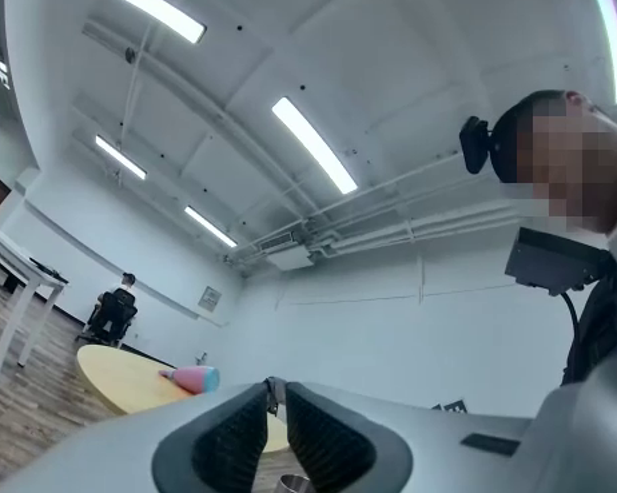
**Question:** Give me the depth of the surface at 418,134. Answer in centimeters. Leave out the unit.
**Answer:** 319.5

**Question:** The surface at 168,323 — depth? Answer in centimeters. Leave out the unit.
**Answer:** 505.2

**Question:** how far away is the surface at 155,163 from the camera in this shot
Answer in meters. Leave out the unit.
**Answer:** 4.419

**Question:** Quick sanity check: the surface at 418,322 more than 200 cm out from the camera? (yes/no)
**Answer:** Yes.

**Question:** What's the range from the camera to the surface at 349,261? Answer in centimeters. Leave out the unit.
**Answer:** 476.0

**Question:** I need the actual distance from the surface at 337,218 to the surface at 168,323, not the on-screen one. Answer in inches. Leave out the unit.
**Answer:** 231.6

